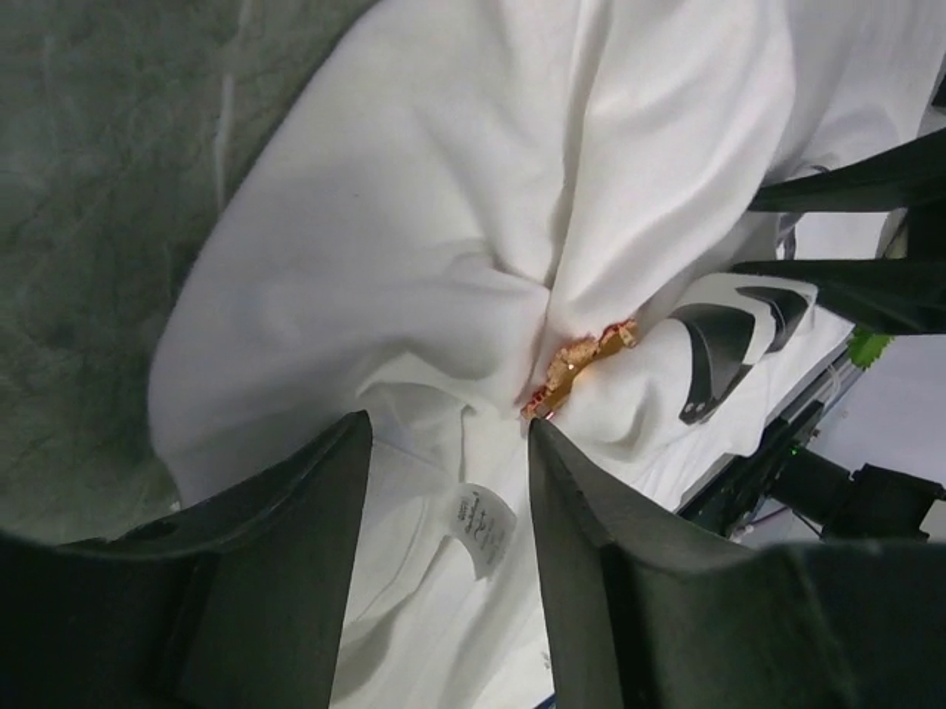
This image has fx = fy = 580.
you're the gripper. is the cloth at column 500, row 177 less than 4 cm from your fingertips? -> No
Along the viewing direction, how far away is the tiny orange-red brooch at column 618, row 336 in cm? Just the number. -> 18.4
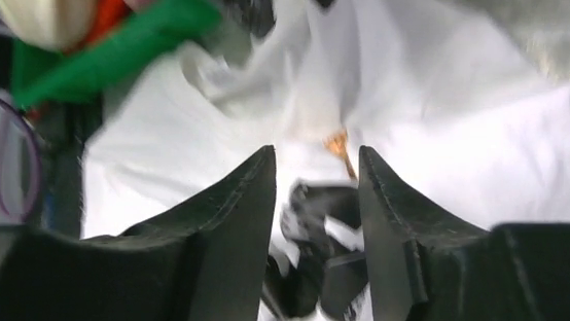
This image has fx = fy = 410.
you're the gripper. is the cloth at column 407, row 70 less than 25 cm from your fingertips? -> Yes
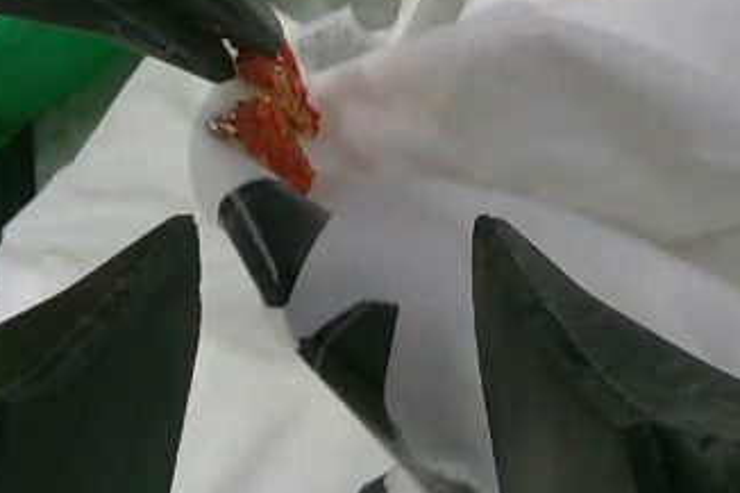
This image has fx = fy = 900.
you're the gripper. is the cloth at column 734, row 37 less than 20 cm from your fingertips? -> Yes
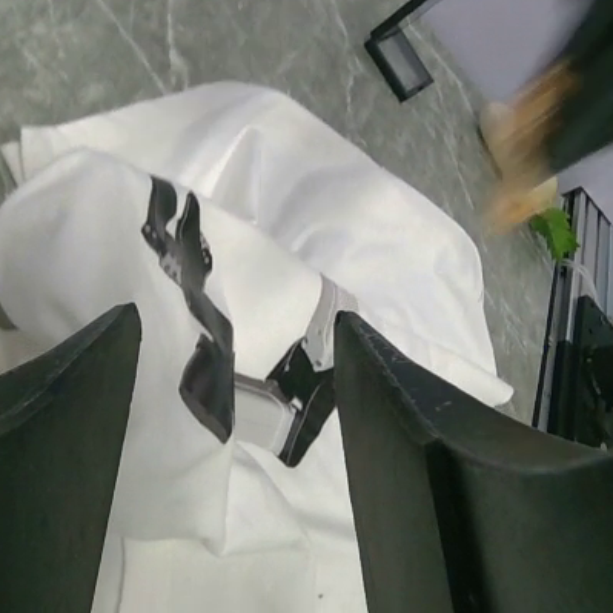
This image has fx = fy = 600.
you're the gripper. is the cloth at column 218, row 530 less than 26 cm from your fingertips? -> Yes
